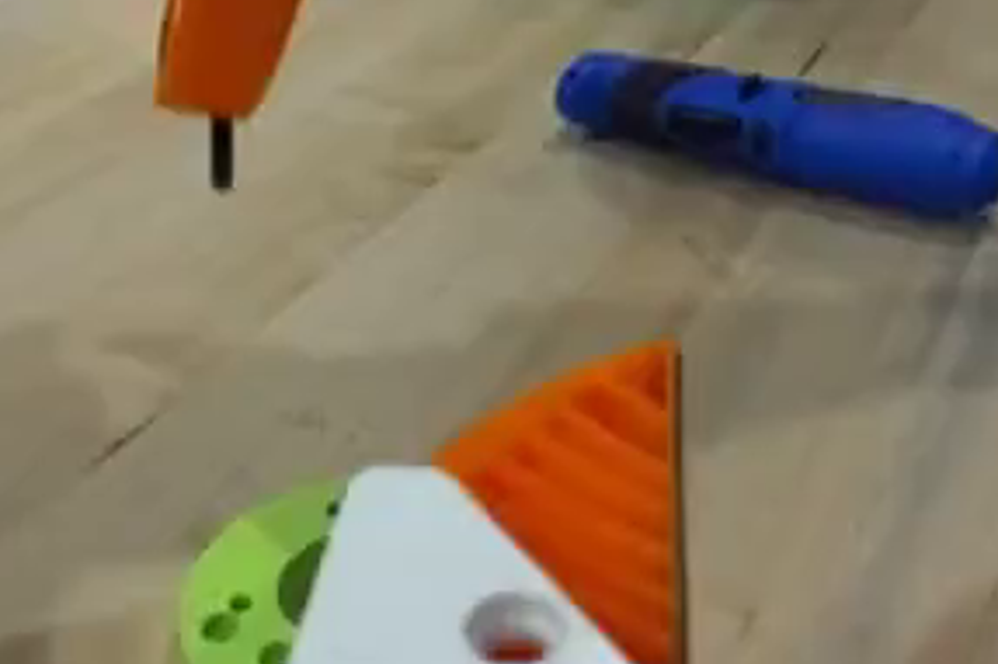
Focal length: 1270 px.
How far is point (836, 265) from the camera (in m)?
0.521
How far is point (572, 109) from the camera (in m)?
0.585
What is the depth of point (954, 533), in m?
0.403
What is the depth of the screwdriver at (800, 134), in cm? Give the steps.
True size: about 4.4 cm
Opposite edges: (791, 185), (809, 86)
Size in the image = sqrt((809 - 791)^2 + (185 - 86)^2) = 101 px
Depth = focal length * true size / size in the image = 1270 * 4.4 / 101 = 55.3 cm
